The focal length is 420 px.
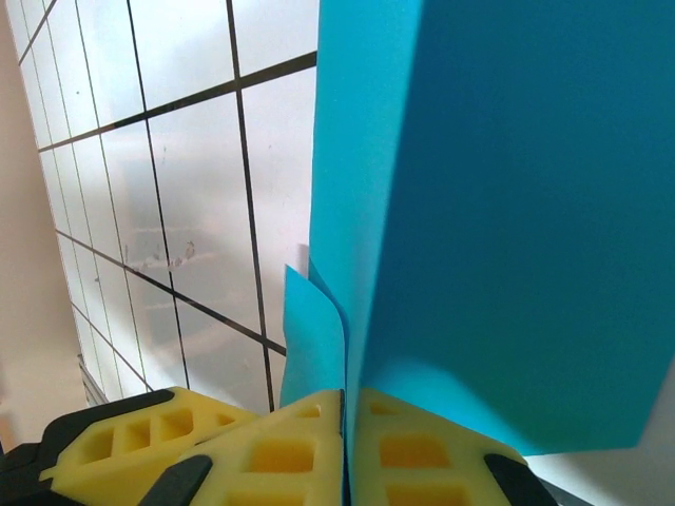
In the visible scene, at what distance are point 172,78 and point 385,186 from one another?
0.146 m

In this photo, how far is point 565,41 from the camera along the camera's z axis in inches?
2.65

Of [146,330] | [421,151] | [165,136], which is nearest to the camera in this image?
[421,151]

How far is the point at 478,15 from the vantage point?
7.2 cm

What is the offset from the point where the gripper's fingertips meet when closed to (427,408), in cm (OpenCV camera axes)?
(2.0, 0.2, 0.7)

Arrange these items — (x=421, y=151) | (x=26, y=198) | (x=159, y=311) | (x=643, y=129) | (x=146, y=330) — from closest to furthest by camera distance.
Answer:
(x=643, y=129), (x=421, y=151), (x=159, y=311), (x=146, y=330), (x=26, y=198)

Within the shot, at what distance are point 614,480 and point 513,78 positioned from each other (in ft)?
0.258

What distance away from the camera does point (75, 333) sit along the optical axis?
0.606 meters

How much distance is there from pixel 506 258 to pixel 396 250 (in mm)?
23

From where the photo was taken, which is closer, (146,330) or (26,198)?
(146,330)

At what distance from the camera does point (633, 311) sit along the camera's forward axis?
0.233ft

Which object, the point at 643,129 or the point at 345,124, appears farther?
the point at 345,124

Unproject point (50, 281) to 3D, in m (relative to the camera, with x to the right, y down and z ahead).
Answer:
(-0.398, 0.034, 0.572)

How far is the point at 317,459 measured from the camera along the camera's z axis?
63 mm

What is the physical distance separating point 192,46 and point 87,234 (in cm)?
30.4

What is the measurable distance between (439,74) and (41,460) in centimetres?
14.9

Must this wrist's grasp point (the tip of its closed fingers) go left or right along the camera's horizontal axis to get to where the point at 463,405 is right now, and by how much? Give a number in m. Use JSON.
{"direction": "right", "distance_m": 0.027}

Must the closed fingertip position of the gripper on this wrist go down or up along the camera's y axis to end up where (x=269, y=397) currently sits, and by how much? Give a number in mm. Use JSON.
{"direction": "down", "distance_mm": 27}

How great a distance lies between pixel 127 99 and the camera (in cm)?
24.1

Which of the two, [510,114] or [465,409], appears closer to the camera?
[510,114]

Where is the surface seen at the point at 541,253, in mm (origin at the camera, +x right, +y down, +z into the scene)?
(38, -1, 77)

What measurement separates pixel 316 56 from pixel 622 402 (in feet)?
0.355

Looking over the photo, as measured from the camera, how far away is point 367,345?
0.101 meters

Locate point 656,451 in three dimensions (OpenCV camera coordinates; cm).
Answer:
(5.7, 3.5, 7.4)

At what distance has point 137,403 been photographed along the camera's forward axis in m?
0.138

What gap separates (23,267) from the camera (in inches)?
21.68

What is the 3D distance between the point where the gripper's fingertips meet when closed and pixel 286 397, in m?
0.077
